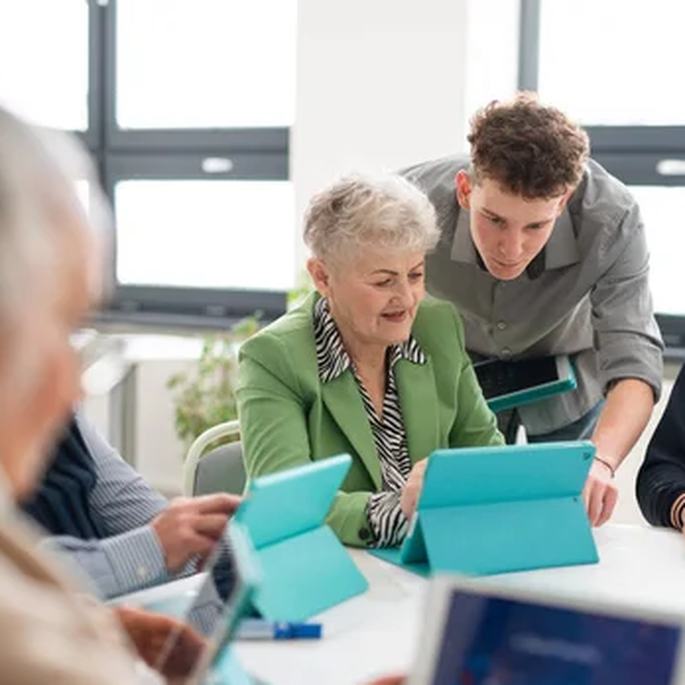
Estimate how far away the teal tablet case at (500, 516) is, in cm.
215.0
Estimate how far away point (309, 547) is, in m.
1.876
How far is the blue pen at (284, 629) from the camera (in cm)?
178.7
